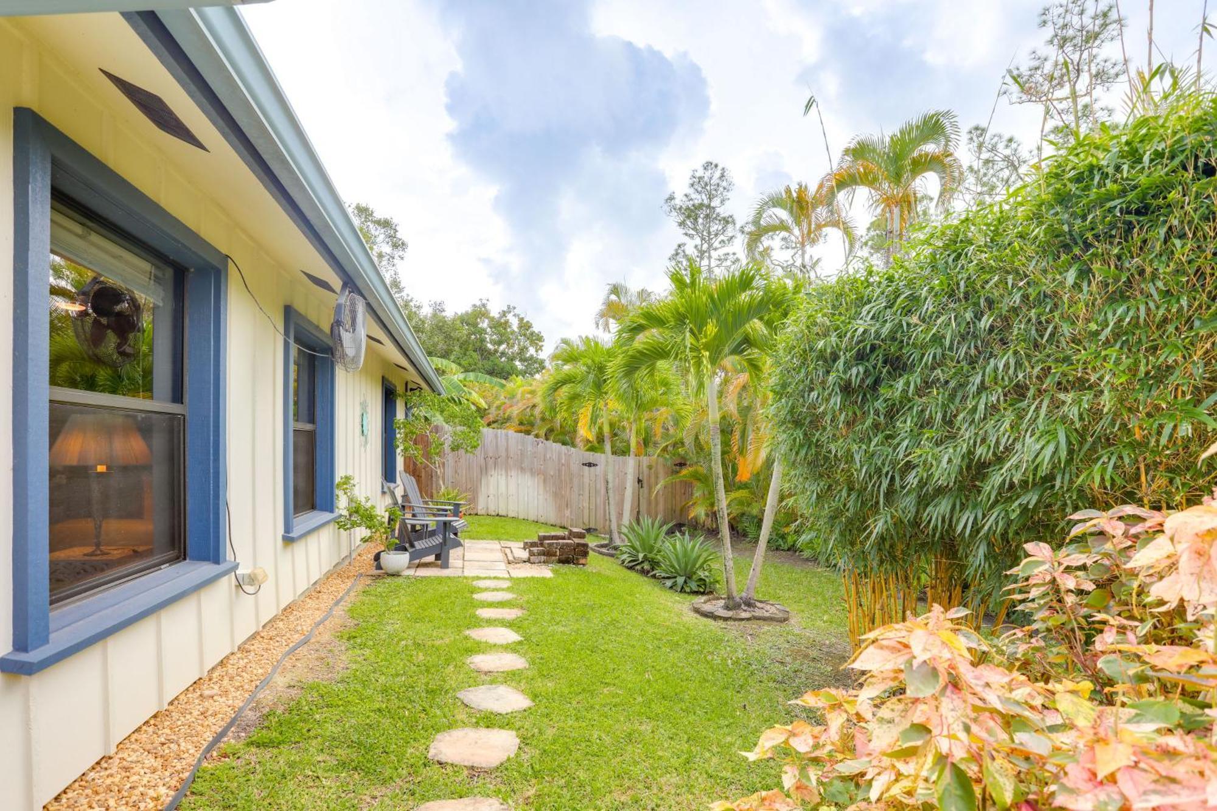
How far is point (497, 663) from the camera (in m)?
3.574
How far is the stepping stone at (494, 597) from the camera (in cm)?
520.3
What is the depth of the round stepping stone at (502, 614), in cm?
468.0
